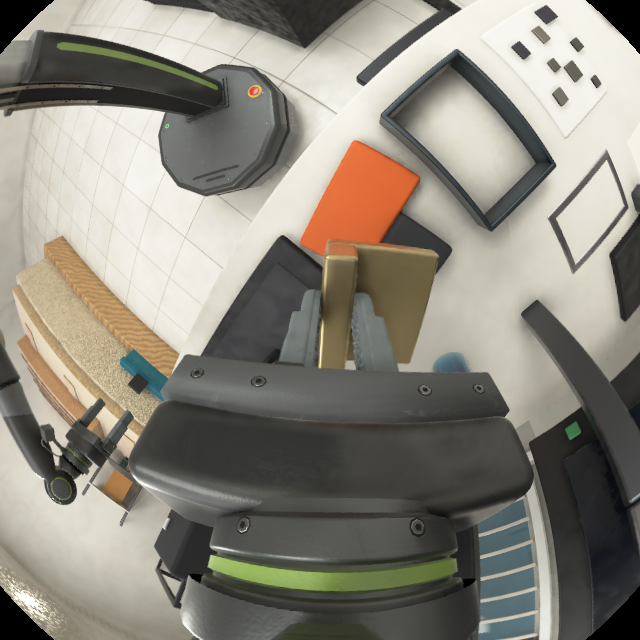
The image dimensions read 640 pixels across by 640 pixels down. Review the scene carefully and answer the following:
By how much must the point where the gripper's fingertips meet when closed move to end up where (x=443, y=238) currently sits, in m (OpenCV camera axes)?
(0.146, -0.094, 0.118)

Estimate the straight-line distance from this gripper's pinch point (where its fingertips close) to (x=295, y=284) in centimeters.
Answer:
18.3

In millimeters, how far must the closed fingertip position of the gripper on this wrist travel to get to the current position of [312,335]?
53

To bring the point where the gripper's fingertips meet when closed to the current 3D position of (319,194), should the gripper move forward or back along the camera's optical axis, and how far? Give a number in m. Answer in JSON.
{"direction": "forward", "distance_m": 0.120}

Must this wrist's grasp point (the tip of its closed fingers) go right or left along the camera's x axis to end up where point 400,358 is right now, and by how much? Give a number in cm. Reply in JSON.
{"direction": "right", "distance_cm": 5.8}

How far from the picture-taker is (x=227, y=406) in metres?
0.063

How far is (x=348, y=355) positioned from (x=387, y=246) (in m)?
0.095

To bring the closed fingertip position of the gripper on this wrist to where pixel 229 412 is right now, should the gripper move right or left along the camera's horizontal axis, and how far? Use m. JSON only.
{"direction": "left", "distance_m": 0.035}

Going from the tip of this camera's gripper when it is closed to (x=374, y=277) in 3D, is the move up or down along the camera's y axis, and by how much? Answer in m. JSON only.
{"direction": "up", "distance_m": 0.020}

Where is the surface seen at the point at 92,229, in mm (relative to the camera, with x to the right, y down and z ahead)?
(-1651, -657, 1200)

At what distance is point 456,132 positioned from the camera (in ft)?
0.680

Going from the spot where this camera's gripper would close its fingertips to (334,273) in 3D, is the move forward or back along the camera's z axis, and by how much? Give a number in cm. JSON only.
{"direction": "back", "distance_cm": 2.4}

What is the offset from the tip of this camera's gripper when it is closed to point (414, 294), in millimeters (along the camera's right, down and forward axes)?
(58, -9, 10)

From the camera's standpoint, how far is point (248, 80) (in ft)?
1.698

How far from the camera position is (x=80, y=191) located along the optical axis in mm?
1048

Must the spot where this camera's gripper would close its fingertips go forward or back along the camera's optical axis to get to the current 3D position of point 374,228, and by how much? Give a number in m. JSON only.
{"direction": "forward", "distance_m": 0.117}

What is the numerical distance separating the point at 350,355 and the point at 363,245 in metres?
0.092

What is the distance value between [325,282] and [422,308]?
0.084 metres

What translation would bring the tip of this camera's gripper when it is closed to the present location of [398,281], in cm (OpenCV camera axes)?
(4.4, -1.7, 0.6)

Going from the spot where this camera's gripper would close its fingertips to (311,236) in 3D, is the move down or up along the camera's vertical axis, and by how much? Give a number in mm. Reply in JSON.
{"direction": "up", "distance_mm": 94}
